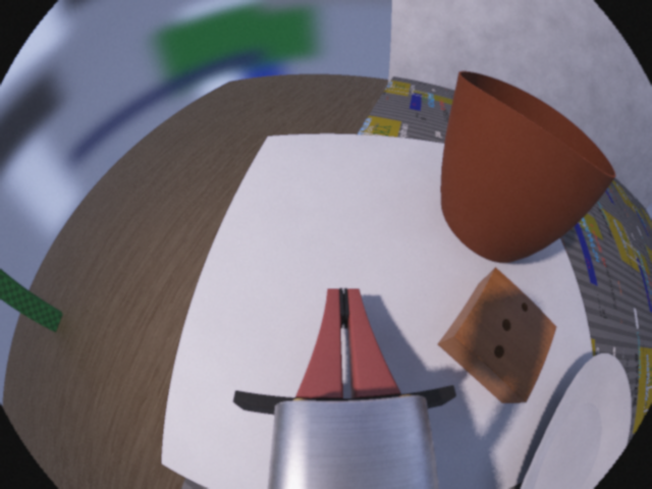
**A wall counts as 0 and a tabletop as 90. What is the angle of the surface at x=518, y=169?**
approx. 1°

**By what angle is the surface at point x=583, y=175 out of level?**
approx. 90°

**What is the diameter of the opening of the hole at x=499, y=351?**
approx. 0.008 m

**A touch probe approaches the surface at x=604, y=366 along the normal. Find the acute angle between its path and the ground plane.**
approx. 58°

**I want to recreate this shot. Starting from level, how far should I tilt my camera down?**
approx. 56°

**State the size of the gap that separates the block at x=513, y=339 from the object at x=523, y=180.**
approx. 0.016 m

